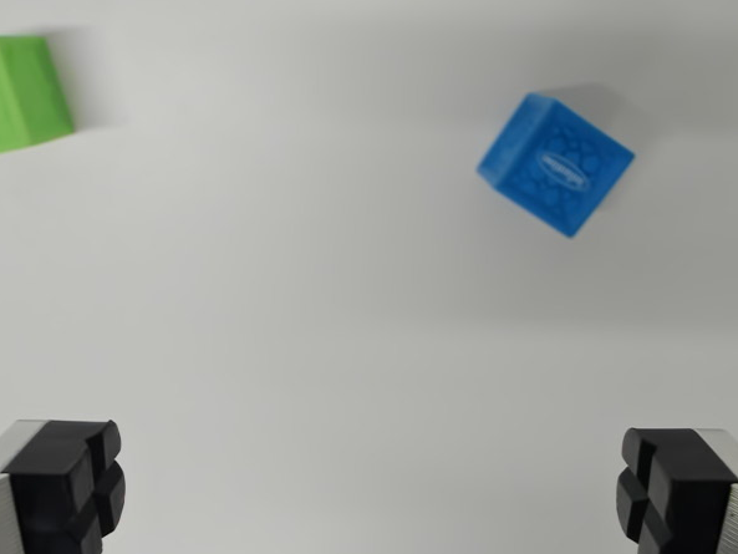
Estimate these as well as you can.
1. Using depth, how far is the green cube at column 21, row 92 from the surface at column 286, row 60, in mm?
roughly 136 millimeters
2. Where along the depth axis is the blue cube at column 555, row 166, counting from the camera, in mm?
329 millimeters from the camera.
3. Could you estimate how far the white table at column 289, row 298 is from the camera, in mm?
Depth: 403 millimeters.
